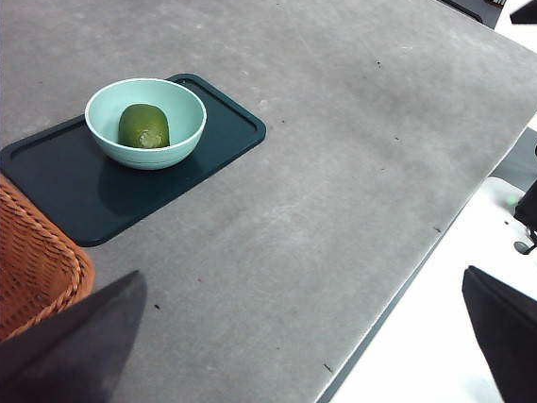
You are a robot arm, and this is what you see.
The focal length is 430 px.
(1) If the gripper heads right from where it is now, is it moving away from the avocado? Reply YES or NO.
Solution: YES
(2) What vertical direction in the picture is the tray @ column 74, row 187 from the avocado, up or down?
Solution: down
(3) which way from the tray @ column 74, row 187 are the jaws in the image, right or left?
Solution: right
